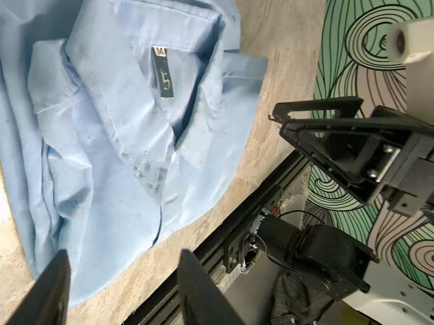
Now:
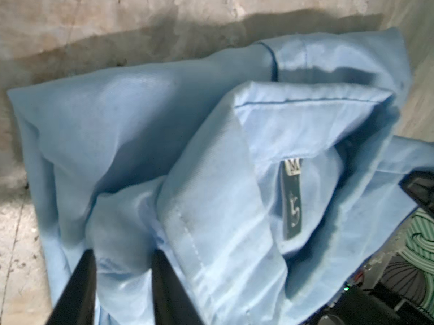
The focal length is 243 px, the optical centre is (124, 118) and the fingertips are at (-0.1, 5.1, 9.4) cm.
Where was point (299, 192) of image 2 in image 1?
[168, 71]
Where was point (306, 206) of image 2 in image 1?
[175, 83]
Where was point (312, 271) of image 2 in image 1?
[190, 129]
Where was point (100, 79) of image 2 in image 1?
out of view
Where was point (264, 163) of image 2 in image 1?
[139, 47]
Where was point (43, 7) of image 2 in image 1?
out of view
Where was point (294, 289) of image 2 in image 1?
[179, 144]
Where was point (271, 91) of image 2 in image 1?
out of view
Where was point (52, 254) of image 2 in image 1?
out of view
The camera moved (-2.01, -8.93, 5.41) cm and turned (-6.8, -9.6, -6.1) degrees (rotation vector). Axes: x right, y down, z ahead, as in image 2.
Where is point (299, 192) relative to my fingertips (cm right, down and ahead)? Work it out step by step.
In image 1: (168, 71)
Lens distortion: small
Corrected for the turn = (168, 71) rotated by (6.8, 9.6, 6.1) degrees = (221, 45)
Shift in y = 45 - 192 = -147 px
Pixels from centre = 45 - 118 = -73 px
Depth = (focal length × move down - pixels from centre × move ahead) / shift = (243 × (-8.93) - (-73) × 5.41) / (-147) = (-2169.99 - (-394.93)) / (-147) = -1775.06 / (-147) = 12.1 cm
Right of the camera ≈ 8.8 cm
Down from the camera ≈ 3.4 cm
Offset = (right, down, depth) - fingertips = (8.8, 3.4, 12.1) - (-0.1, 5.1, 9.4) = (8.9, -1.7, 2.7) cm
If I closed now, would that point be between the fingertips? no
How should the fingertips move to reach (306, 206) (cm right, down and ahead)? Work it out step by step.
In image 1: (175, 83)
Lens distortion: small
Corrected for the turn = (175, 83) rotated by (6.8, 9.6, 6.1) degrees = (227, 59)
Shift in y = 59 - 206 = -147 px
Pixels from centre = 59 - 118 = -59 px
Depth = (focal length × move down - pixels from centre × move ahead) / shift = (243 × (-8.93) - (-59) × 5.41) / (-147) = (-2169.99 - (-319.19)) / (-147) = -1850.8 / (-147) = 12.6 cm
Right of the camera ≈ 9.5 cm
Down from the camera ≈ 4.3 cm
Offset = (right, down, depth) - fingertips = (9.5, 4.3, 12.6) - (-0.1, 5.1, 9.4) = (9.6, -0.8, 3.2) cm
If I closed now, would that point be between the fingertips? no
